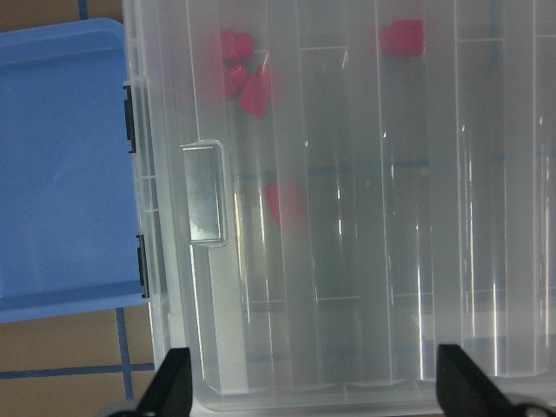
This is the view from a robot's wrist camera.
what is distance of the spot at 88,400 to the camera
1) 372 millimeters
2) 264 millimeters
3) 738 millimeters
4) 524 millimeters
4
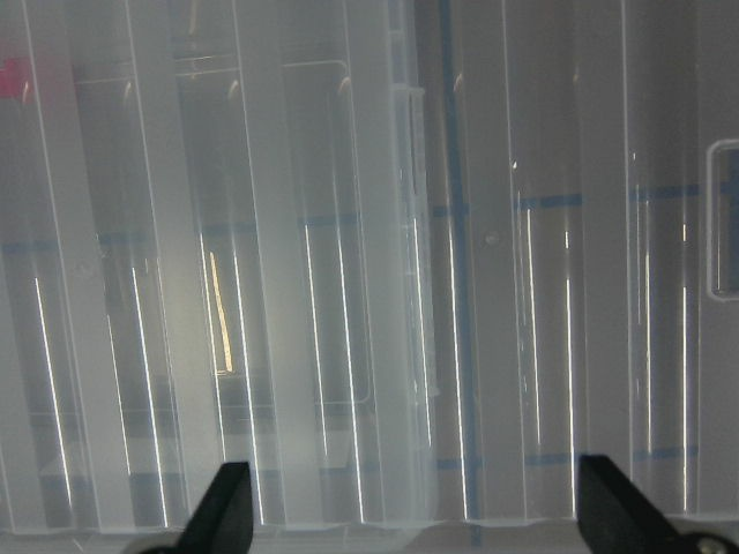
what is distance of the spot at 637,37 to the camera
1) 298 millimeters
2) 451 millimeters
2
